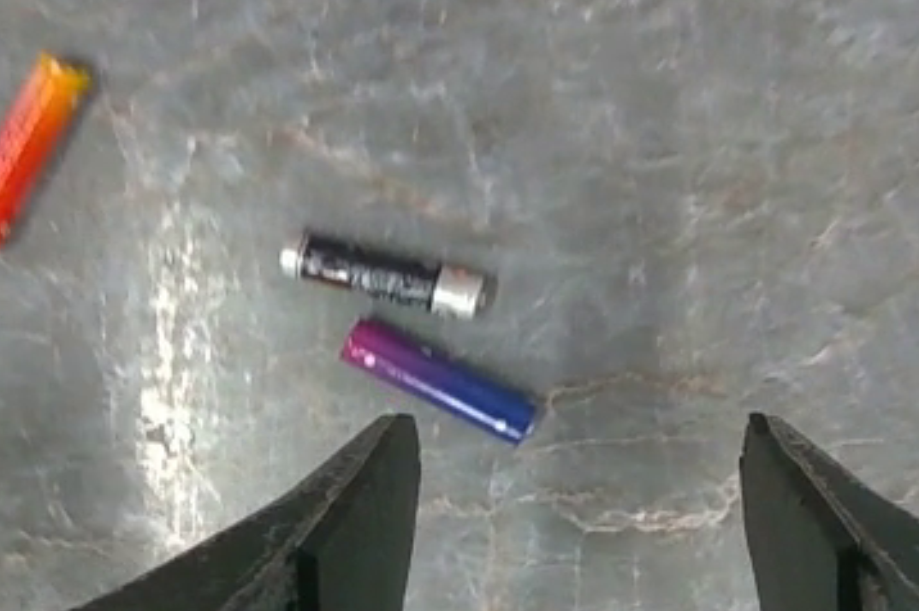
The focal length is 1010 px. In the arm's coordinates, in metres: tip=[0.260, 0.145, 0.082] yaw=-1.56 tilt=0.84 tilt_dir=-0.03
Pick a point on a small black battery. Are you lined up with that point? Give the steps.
Small black battery: pixel (334, 263)
Spot straight below the gripper: (562, 385)
Gap right in the picture ≈ -0.048 m
Gap up in the picture ≈ 0.028 m
Picture right, in the arm's axes = (cos(yaw), sin(yaw)) = (cos(-1.56), sin(-1.56)) = (0.011, -1.000)
Picture up, in the arm's axes = (-sin(yaw), cos(yaw)) = (1.000, 0.011)
Move = gap right × picture right + gap up × picture up = -0.048 × (0.011, -1.000) + 0.028 × (1.000, 0.011) = (0.027, 0.048) m
Target = tip + move = (0.260, 0.145) + (0.027, 0.048) = (0.287, 0.193) m
Length of the move = √(0.027² + 0.048²) = 0.055 m
Lined up (within 0.02 m)? 0.055 ≥ 0.02, so no
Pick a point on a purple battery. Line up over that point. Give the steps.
Purple battery: pixel (376, 347)
Spot straight below the gripper: (562, 385)
Gap right in the picture ≈ -0.040 m
Gap up in the picture ≈ 0.009 m
Picture right, in the arm's axes = (cos(yaw), sin(yaw)) = (cos(-1.56), sin(-1.56)) = (0.011, -1.000)
Picture up, in the arm's axes = (-sin(yaw), cos(yaw)) = (1.000, 0.011)
Move = gap right × picture right + gap up × picture up = -0.040 × (0.011, -1.000) + 0.009 × (1.000, 0.011) = (0.009, 0.040) m
Target = tip + move = (0.260, 0.145) + (0.009, 0.040) = (0.269, 0.185) m
Length of the move = √(0.009² + 0.040²) = 0.041 m
Lined up before the move (within 0.02 m)? 0.041 ≥ 0.02, so no
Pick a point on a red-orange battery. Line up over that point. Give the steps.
Red-orange battery: pixel (50, 96)
Spot straight below the gripper: (562, 385)
Gap right in the picture ≈ -0.104 m
Gap up in the picture ≈ 0.062 m
Picture right, in the arm's axes = (cos(yaw), sin(yaw)) = (cos(-1.56), sin(-1.56)) = (0.011, -1.000)
Picture up, in the arm's axes = (-sin(yaw), cos(yaw)) = (1.000, 0.011)
Move = gap right × picture right + gap up × picture up = -0.104 × (0.011, -1.000) + 0.062 × (1.000, 0.011) = (0.061, 0.105) m
Target = tip + move = (0.260, 0.145) + (0.061, 0.105) = (0.321, 0.250) m
Length of the move = √(0.061² + 0.105²) = 0.121 m
Lined up before the move (within 0.02 m)? 0.121 ≥ 0.02, so no
